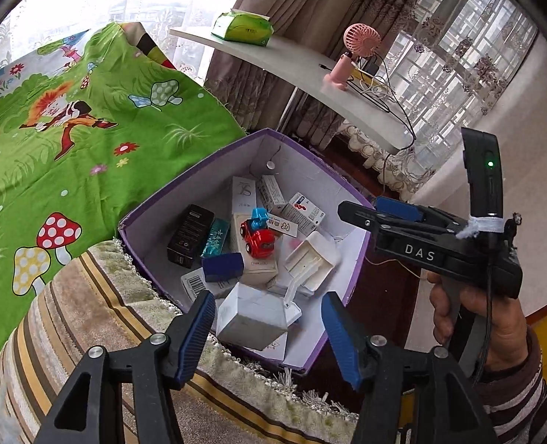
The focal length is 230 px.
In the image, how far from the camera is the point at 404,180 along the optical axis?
4.635 ft

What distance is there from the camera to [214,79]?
2.698ft

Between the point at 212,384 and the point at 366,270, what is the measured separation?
113.3 centimetres

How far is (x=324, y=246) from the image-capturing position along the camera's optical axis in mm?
345

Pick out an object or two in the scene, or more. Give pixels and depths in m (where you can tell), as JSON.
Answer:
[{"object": "purple-rimmed cardboard box", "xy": [197, 172], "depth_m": 0.278}, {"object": "green cartoon-print cloth", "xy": [68, 146]}, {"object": "white carton", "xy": [252, 320]}]

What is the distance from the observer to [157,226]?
0.860 feet

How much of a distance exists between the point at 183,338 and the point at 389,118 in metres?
0.64

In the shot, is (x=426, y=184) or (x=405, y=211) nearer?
(x=405, y=211)

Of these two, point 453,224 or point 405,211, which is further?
point 405,211

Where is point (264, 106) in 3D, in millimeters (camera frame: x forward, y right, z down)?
(1163, -48, -653)

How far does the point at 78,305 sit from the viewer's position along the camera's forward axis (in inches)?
3.82

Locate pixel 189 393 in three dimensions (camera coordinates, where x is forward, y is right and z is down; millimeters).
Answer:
(87, -43, 88)

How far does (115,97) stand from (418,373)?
452mm

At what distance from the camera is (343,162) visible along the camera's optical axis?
1.64m

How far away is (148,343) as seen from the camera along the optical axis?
6.6cm

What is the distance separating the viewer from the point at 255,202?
0.37m

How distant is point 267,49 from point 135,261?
58.6 cm

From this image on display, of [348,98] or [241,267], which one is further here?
[348,98]
